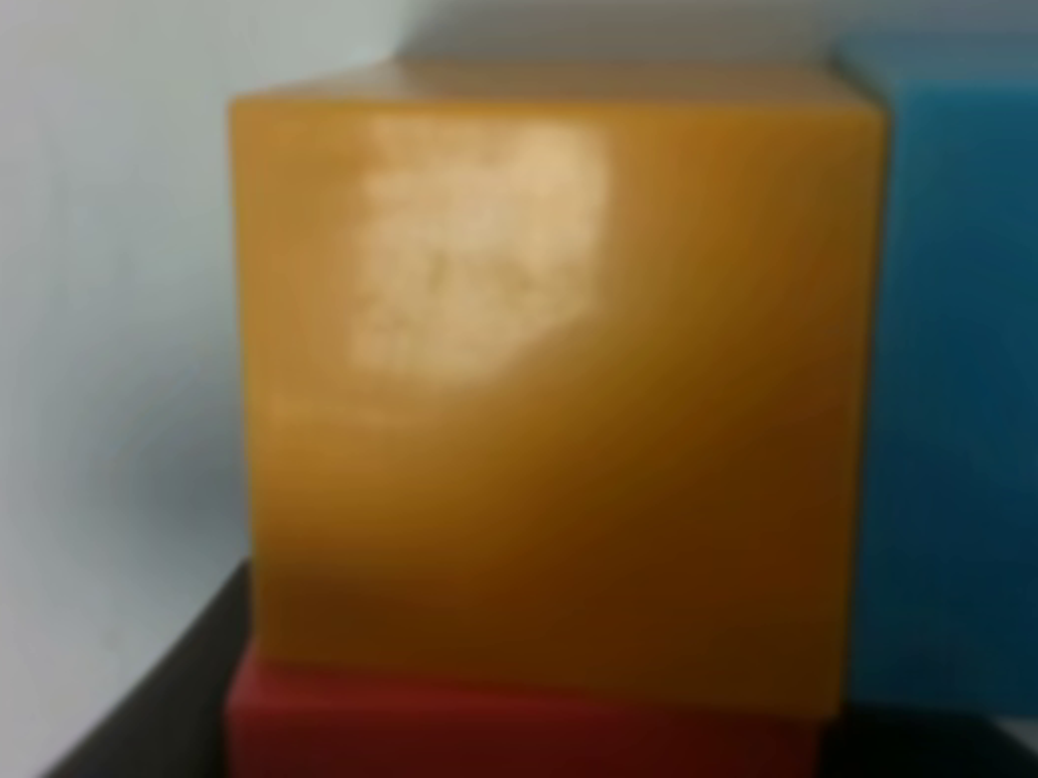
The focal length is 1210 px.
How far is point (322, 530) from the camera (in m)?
0.084
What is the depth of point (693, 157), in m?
0.073
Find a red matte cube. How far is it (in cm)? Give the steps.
Pixel: (306, 723)
Edge pixels: (227, 714), (747, 714)
Size in the image = 747 − 227 = 520 px
Real size ≈ 3.6 cm
Depth = focal length × real size / size in the image = 1210 × 3.6 / 520 = 8.4 cm
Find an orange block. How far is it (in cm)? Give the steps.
Pixel: (558, 300)
Edge pixels: (245, 347), (861, 397)
Size in the image = √((861 − 245)² + (397 − 347)²) = 618 px
Real size ≈ 4.0 cm
Depth = focal length × real size / size in the image = 1210 × 4.0 / 618 = 7.8 cm
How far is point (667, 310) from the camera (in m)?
0.076
